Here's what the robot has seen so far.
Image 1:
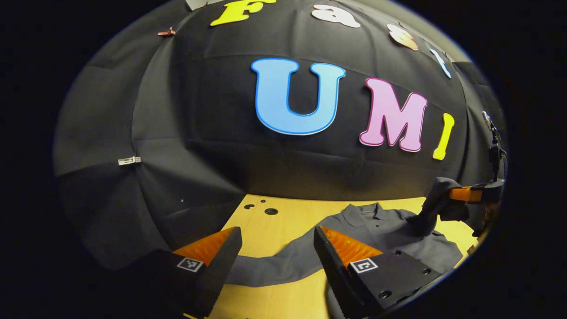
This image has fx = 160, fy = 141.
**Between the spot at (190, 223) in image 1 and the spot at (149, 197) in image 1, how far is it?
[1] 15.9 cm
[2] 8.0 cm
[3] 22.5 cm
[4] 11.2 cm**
3

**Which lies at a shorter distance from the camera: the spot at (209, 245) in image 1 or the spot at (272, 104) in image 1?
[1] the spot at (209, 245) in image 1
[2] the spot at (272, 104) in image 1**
1

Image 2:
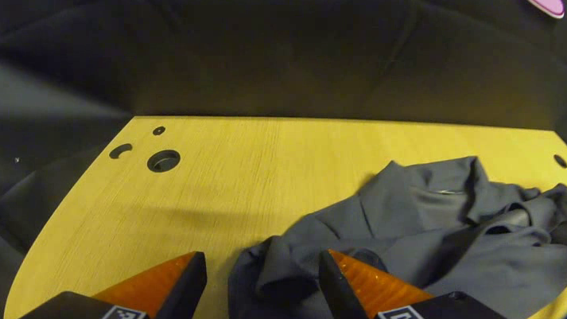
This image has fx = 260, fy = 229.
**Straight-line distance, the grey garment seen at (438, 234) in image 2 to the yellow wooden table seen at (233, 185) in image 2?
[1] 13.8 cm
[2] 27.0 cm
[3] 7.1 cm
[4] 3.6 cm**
2

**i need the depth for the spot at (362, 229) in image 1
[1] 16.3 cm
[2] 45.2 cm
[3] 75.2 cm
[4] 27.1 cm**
2

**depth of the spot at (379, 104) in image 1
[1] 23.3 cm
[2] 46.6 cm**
2

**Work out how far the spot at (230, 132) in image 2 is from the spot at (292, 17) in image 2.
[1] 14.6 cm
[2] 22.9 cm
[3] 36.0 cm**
2

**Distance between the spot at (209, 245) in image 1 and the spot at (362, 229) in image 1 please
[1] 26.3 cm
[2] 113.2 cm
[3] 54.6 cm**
3

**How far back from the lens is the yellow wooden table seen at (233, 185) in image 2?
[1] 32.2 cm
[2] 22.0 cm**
1

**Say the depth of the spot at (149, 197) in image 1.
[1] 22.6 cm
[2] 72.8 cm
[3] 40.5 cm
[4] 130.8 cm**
3

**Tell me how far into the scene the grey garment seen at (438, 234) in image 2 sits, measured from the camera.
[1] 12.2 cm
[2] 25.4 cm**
2

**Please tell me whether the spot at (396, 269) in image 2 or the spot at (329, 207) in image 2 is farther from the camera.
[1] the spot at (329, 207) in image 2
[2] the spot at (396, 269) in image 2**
1

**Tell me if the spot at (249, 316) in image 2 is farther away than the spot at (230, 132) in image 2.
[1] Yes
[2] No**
2

